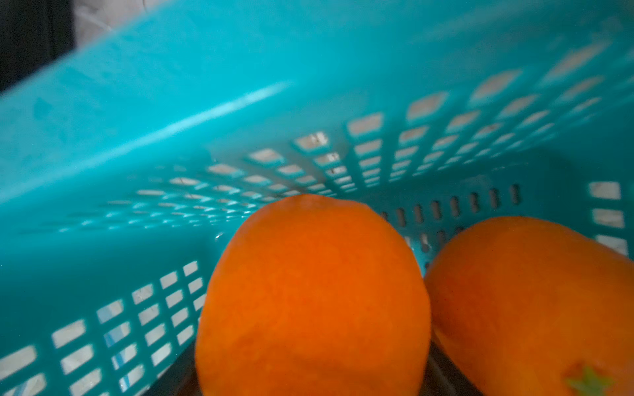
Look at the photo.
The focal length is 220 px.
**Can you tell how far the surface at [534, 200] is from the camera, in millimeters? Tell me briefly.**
The distance from the camera to the surface at [534, 200] is 106 mm.

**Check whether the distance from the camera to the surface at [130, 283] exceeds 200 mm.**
no

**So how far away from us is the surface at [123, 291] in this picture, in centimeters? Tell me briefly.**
The z-distance from the camera to the surface at [123, 291] is 10.5 cm.

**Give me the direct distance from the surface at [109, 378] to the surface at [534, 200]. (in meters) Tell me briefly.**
Straight-line distance, the surface at [109, 378] to the surface at [534, 200]: 0.208 m.

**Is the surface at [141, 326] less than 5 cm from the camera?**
no

